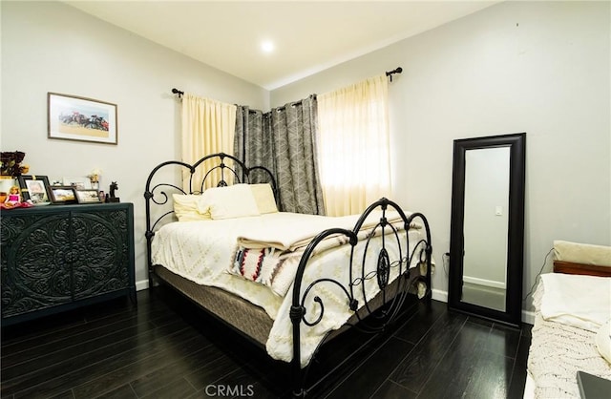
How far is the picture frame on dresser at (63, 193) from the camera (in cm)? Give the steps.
Endpoints: (50, 195), (76, 195)
True span: about 21.3 cm
Span in the image = 76 - 50 = 26 px
Focal length: about 260 px
Depth = focal length * true span / span in the image = 260 * 21.3 / 26 = 213.0 cm
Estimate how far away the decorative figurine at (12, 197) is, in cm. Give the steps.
Endpoints: (12, 186), (12, 208)
True span: about 15.3 cm
Span in the image = 208 - 186 = 22 px
Depth = focal length * true span / span in the image = 260 * 15.3 / 22 = 180.8 cm
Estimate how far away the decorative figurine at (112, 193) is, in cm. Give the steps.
Endpoints: (113, 181), (113, 202)
True span: about 19.6 cm
Span in the image = 202 - 181 = 21 px
Depth = focal length * true span / span in the image = 260 * 19.6 / 21 = 242.7 cm
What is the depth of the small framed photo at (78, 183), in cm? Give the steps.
Endpoints: (62, 182), (90, 183)
True span: about 25.3 cm
Span in the image = sqrt((90 - 62)^2 + (183 - 182)^2) = 28 px
Depth = focal length * true span / span in the image = 260 * 25.3 / 28 = 234.9 cm
